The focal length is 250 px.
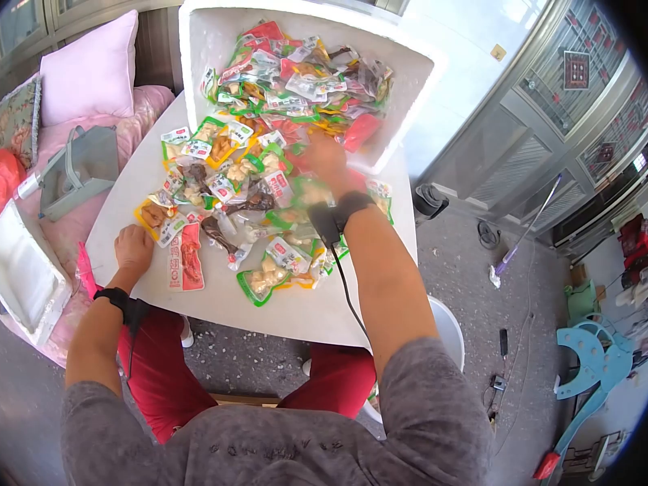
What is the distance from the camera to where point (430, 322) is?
243mm

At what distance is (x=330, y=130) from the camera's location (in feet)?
1.998

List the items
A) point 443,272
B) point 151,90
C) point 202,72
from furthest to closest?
point 443,272 → point 151,90 → point 202,72

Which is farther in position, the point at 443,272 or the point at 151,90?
the point at 443,272

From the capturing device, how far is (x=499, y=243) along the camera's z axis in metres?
1.468

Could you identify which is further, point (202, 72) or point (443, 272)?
point (443, 272)

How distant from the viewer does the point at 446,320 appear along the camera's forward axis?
0.830 m

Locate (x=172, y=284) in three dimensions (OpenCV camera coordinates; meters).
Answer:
(-0.290, 0.080, 0.409)

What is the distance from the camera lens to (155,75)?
64.6 centimetres

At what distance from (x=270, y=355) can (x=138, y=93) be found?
111.1cm

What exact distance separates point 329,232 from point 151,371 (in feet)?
1.373

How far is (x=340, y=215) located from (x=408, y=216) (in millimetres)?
341

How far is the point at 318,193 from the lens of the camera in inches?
20.57

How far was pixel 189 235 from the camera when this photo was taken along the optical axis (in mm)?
445

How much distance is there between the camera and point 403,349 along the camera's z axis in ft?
0.720

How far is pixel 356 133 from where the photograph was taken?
1.988 ft

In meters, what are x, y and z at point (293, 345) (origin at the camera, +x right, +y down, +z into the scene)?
(-0.109, 0.381, 0.867)

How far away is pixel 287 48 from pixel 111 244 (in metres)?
0.720

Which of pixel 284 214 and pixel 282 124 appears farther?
pixel 282 124

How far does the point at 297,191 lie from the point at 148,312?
409 millimetres

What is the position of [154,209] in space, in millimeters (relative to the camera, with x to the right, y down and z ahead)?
(-367, -75, 446)

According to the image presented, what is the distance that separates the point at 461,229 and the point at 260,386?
4.559ft

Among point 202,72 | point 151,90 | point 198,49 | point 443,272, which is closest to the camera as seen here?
point 198,49
